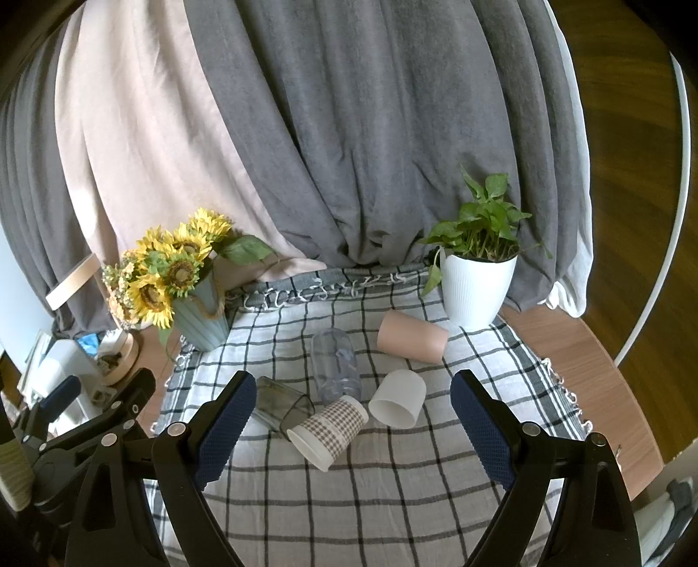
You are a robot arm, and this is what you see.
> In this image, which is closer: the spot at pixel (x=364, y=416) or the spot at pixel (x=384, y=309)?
The spot at pixel (x=364, y=416).
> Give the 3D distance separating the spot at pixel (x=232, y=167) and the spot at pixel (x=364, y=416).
Around 534 mm.
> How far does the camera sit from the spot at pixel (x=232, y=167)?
Around 483 mm.
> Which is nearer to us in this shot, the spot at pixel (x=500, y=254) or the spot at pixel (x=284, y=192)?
The spot at pixel (x=500, y=254).
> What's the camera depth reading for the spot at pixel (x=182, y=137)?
Around 359 mm.
